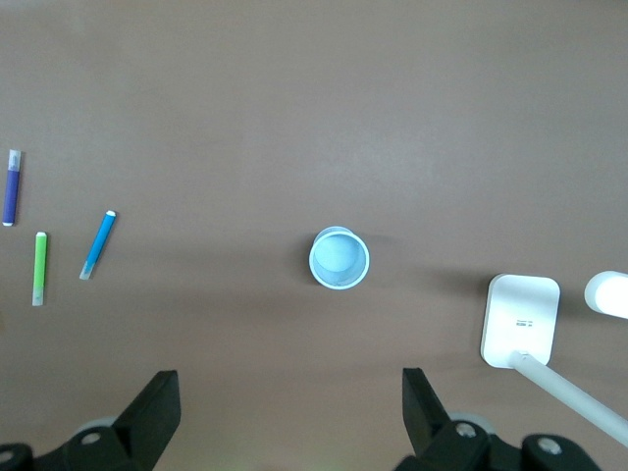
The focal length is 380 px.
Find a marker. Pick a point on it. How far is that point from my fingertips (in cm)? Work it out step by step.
Where the fingertips would meet: pixel (291, 375), depth ≈ 16.4 cm
Marker: pixel (110, 216), depth ≈ 65.5 cm
Forward = object depth - fingertip depth = 65.5 - 16.4 = 49.1 cm
Right of the fingertips ≈ -34.6 cm
Down from the fingertips ≈ -9.6 cm
Distance = sqrt(forward^2 + right^2 + down^2) = sqrt(49.1^2 + (-34.6)^2 + (-9.6)^2) = 60.8 cm
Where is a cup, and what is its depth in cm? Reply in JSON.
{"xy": [339, 254], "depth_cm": 66.2}
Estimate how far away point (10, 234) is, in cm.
67.0
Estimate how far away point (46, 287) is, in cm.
68.0
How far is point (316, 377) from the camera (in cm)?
69.3
